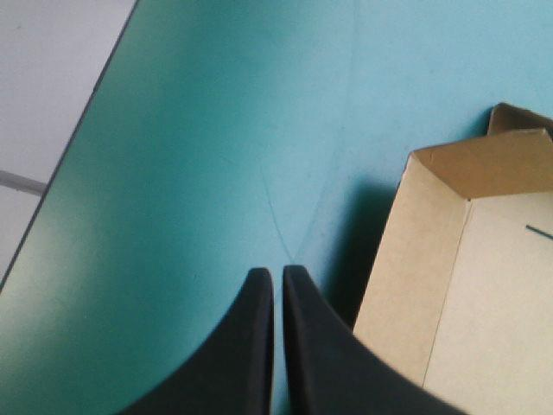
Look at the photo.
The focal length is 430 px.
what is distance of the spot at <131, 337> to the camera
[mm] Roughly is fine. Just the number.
300

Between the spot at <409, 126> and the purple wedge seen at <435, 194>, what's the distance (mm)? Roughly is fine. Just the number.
purple wedge not found

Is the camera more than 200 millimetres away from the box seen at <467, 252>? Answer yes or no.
yes

